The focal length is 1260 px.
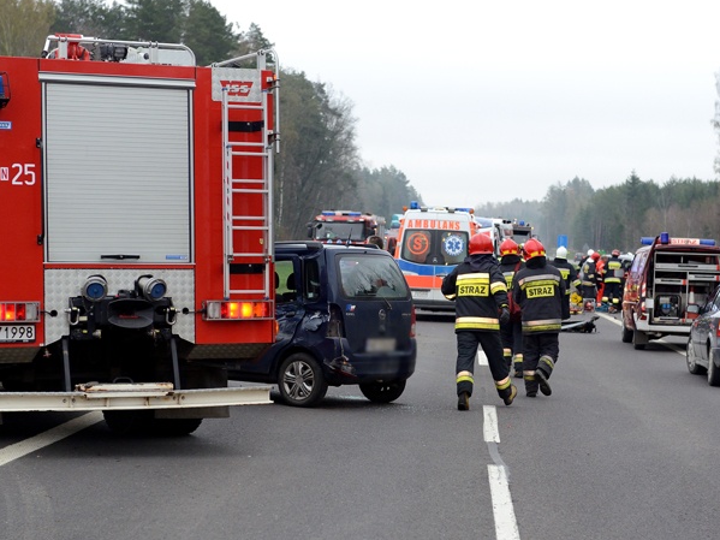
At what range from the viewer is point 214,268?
10781 mm

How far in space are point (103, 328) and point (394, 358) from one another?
4414mm

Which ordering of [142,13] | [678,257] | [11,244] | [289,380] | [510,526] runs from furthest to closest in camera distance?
[142,13], [678,257], [289,380], [11,244], [510,526]

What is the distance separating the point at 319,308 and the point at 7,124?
460 centimetres

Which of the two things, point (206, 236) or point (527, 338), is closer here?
point (206, 236)

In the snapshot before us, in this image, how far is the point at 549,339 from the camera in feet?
51.4

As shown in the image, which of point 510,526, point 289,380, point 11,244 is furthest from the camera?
point 289,380

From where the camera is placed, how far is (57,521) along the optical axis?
7.79 meters

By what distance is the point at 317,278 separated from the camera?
14.1 m

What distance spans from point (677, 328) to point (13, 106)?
17.0m

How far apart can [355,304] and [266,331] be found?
308cm

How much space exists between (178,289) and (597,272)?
29601 mm

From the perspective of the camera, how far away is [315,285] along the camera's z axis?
46.1ft

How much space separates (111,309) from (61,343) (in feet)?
1.64

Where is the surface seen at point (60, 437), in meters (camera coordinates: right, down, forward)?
(-2.75, 1.53, 11.62)

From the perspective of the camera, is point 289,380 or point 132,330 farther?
point 289,380

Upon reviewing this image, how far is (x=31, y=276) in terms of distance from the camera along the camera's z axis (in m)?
10.4

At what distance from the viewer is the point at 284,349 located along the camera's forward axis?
14.0m

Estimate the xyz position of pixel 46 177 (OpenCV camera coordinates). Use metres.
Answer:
(-2.56, -0.75, 10.40)

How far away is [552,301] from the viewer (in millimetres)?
15639

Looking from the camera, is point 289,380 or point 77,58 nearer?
point 77,58

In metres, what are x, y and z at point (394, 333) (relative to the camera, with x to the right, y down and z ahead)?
(0.39, 0.71, 14.14)

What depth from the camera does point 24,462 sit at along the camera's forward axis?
10.1 m
